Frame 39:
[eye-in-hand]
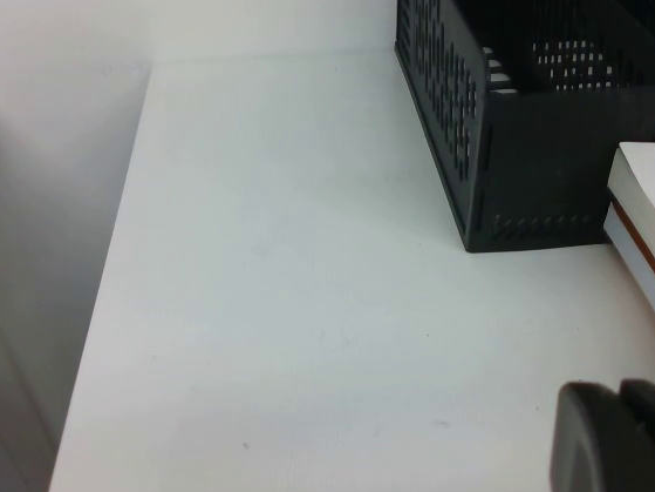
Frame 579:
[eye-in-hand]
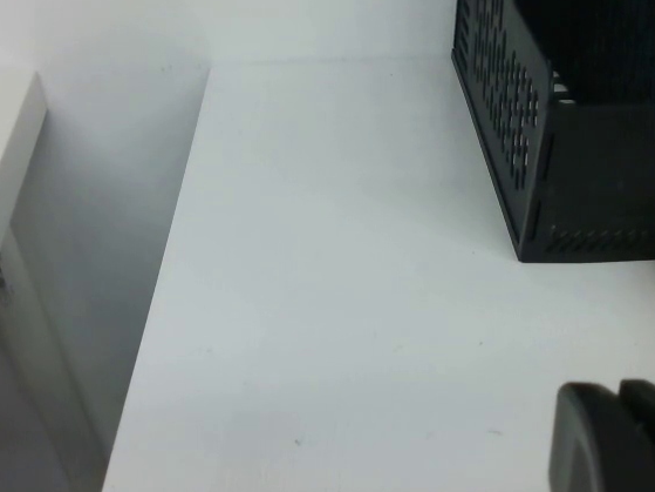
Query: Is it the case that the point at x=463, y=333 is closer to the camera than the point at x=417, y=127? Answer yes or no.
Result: Yes.
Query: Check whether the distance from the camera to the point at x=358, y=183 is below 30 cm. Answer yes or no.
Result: No.
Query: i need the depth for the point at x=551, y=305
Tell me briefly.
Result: The camera is 36.3 cm from the point at x=551, y=305.
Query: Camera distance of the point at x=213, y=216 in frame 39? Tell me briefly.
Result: Close to 42.1 cm.
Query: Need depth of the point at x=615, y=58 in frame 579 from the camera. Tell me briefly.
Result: The depth is 48.4 cm.
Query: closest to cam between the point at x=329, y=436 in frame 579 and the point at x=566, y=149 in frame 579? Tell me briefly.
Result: The point at x=329, y=436 in frame 579 is the nearer one.
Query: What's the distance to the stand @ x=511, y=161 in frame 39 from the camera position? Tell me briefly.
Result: The stand @ x=511, y=161 in frame 39 sits about 36.0 cm away.
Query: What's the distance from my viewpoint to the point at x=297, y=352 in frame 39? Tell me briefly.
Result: The point at x=297, y=352 in frame 39 sits about 33.7 cm away.
